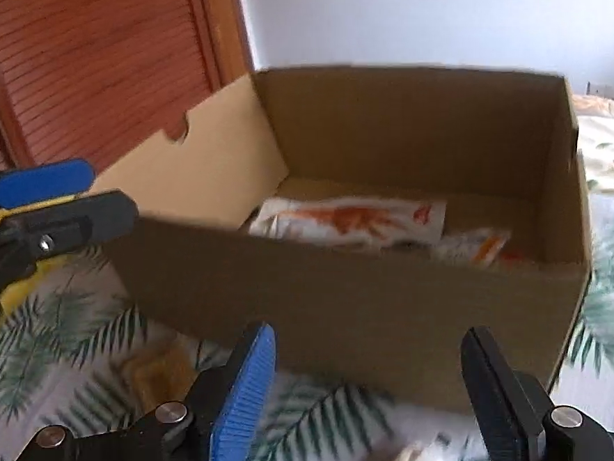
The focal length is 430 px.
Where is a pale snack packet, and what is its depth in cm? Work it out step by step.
Pixel: (334, 221)
Endpoints: (255, 217), (443, 225)
Size in the image = √((443 − 255)² + (225 − 217)²) = 188 px
Actual size ≈ 16.9 cm
Depth = focal length × actual size ÷ size in the image = 430 × 16.9 ÷ 188 = 38.7 cm
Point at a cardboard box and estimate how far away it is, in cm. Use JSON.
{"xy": [489, 143], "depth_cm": 36.1}
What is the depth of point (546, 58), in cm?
178.3
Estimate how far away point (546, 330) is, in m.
0.162
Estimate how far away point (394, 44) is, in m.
2.006
